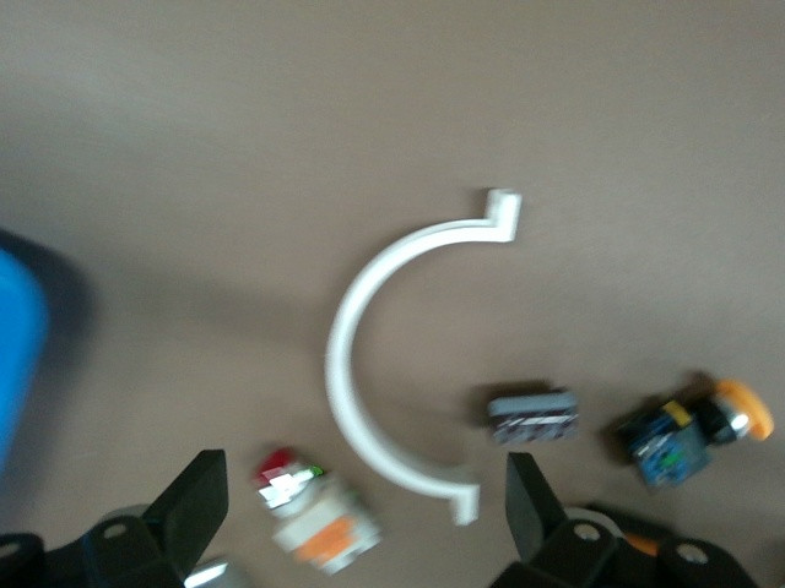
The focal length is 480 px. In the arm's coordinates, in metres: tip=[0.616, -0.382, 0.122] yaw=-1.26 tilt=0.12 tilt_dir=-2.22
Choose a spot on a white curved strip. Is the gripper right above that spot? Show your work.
White curved strip: at (340, 366)
Spot straight below the gripper: (364, 366)
Error right in the picture ≈ -0.013 m
Error up in the picture ≈ 0.008 m
Picture right, in the arm's axes = (cos(yaw), sin(yaw)) = (cos(-1.26), sin(-1.26)) = (0.306, -0.952)
Picture up, in the arm's axes = (-sin(yaw), cos(yaw)) = (0.952, 0.306)
Move = error right × picture right + error up × picture up = -0.013 × (0.306, -0.952) + 0.008 × (0.952, 0.306) = (0.004, 0.015) m
New position = tip + move = (0.616, -0.382) + (0.004, 0.015) = (0.620, -0.367) m
Distance to move = √(0.004² + 0.015²) = 0.016 m
Lined up (within 0.02 m)? 0.016 < 0.02, so yes
